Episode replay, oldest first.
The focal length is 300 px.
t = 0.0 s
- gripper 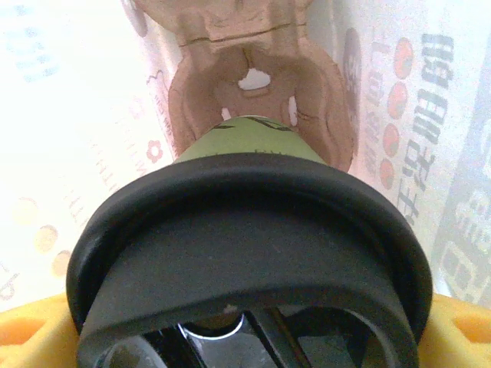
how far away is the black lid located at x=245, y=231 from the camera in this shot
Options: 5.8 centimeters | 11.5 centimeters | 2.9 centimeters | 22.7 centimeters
5.8 centimeters

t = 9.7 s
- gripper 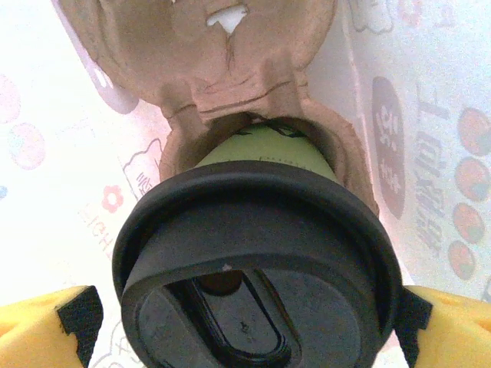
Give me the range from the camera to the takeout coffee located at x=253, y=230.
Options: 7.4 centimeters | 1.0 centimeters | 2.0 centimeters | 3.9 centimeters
7.4 centimeters

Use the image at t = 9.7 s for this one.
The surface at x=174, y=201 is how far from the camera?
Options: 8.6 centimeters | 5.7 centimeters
8.6 centimeters

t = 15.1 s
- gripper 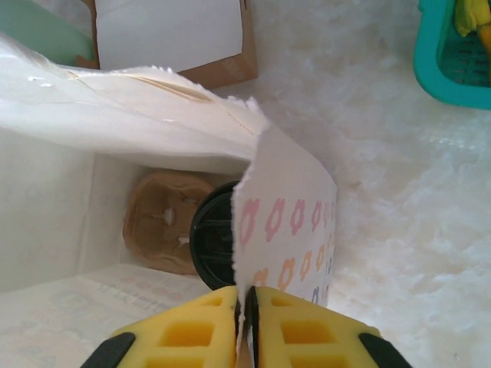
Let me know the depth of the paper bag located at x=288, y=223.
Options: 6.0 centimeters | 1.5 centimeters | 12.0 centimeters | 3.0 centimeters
12.0 centimeters

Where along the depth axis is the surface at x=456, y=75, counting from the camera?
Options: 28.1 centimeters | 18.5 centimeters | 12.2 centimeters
28.1 centimeters

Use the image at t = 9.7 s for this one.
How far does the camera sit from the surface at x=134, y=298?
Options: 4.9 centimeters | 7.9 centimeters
7.9 centimeters

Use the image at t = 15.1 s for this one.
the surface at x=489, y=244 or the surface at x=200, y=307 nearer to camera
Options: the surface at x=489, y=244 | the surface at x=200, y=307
the surface at x=200, y=307

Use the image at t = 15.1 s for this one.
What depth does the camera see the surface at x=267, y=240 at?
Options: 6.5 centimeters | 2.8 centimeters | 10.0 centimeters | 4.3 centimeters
10.0 centimeters

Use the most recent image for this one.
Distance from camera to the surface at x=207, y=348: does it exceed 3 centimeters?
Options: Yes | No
Yes

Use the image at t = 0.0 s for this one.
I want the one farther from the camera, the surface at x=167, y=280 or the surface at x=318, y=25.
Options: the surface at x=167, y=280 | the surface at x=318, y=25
the surface at x=318, y=25

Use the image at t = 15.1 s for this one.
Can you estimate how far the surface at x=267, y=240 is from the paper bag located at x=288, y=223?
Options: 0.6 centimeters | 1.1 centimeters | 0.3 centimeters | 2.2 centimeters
2.2 centimeters

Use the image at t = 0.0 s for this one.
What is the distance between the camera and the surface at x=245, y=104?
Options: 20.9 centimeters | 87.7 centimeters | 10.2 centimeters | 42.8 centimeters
20.9 centimeters

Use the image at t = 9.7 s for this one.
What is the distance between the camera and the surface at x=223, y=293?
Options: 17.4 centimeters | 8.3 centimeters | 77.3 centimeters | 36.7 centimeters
8.3 centimeters

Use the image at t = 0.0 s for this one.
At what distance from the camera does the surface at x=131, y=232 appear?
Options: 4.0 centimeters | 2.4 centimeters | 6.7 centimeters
6.7 centimeters

